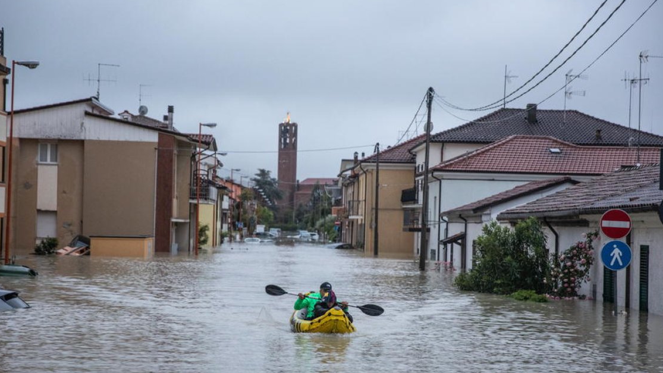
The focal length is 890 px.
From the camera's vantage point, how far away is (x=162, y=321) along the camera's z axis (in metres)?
19.6

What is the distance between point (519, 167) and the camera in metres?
52.0

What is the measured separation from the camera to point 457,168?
2084 inches

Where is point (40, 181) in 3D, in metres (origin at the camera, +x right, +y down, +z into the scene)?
(-17.69, -0.33, 54.02)

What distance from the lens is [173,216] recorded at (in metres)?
57.9

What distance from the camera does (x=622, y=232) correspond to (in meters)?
17.2

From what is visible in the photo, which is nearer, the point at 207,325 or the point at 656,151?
the point at 207,325

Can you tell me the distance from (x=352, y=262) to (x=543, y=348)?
124 ft

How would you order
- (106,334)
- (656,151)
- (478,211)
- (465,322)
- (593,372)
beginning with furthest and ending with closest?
(656,151) > (478,211) > (465,322) > (106,334) > (593,372)

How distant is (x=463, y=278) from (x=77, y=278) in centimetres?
1377

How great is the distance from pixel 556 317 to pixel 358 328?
5.49 meters

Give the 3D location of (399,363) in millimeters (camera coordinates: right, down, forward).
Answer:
(1079, 2820, 14214)

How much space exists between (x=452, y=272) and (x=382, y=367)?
29.9 metres

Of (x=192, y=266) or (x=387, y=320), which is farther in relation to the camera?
(x=192, y=266)

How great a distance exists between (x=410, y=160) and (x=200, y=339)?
58.8 meters

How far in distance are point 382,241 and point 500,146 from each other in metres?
22.4

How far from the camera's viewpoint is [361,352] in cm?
1541

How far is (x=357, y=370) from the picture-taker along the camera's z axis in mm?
13325

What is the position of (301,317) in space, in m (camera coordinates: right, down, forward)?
(-0.64, 2.75, 18.69)

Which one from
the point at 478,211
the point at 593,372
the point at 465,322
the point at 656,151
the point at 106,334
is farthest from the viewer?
the point at 656,151

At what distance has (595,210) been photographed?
2279cm

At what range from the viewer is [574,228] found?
27.1 meters
